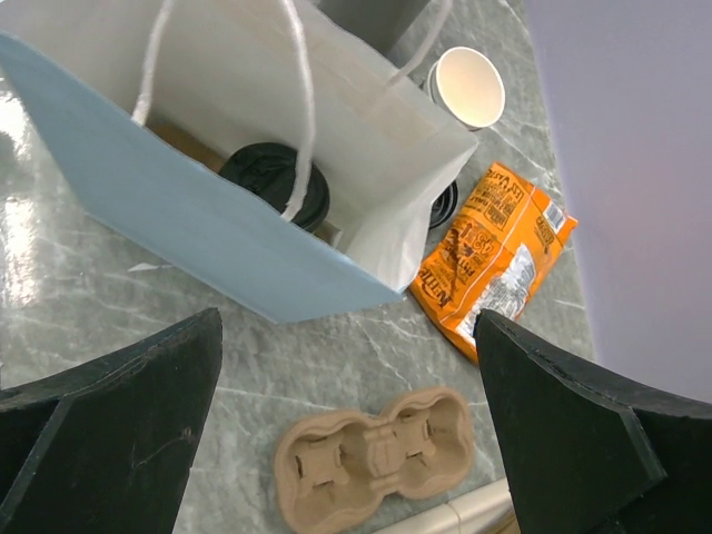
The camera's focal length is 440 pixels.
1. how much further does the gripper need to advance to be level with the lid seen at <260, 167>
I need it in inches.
about 7.8 inches
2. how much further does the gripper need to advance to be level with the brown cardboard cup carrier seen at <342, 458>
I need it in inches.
about 2.1 inches
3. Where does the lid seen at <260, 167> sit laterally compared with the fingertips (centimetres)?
left 7.8 centimetres
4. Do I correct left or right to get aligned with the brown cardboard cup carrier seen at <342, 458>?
left
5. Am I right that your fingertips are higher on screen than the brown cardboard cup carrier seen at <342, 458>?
yes
